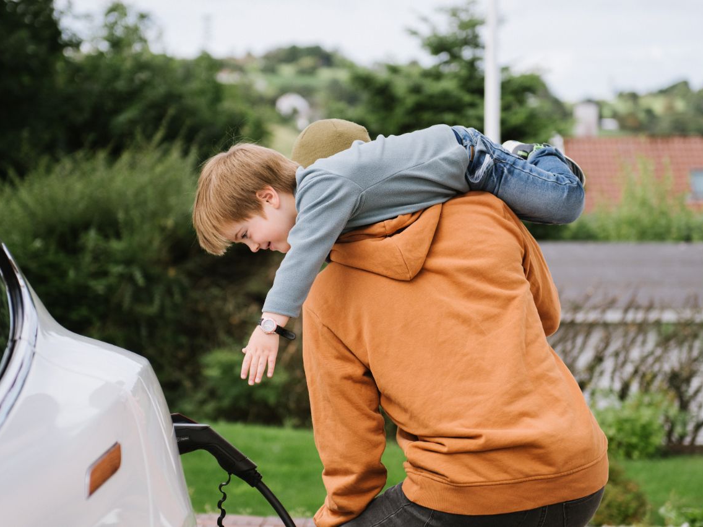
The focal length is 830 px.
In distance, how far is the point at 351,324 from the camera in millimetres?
1734

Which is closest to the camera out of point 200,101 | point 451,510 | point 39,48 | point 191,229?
point 451,510

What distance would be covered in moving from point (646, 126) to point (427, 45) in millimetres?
40530

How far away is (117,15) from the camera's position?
56.0 feet

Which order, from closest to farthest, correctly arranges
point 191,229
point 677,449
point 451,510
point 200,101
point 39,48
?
point 451,510, point 677,449, point 191,229, point 39,48, point 200,101

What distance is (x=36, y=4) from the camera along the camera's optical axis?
1343 cm

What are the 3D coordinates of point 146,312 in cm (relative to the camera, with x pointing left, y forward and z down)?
(212, 853, 51)

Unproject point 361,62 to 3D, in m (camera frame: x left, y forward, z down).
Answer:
(-0.20, 16.44, -3.99)

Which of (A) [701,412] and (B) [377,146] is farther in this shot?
(A) [701,412]

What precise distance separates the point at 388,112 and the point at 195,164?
5.57m

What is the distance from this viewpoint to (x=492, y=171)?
1833mm

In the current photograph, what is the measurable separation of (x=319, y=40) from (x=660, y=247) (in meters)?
27.1

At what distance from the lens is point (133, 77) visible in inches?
616

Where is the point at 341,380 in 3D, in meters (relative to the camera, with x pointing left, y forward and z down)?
(0.02, 1.80, 0.25)

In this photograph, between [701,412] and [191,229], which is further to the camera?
[191,229]

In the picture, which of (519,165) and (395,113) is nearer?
(519,165)

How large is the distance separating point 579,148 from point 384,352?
35812 mm

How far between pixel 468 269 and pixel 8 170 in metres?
11.7

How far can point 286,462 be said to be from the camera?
5.94 metres

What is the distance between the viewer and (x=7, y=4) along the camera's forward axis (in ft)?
42.7

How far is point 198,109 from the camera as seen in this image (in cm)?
1563

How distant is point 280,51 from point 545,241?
3359cm

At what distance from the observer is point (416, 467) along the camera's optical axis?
1.74 meters
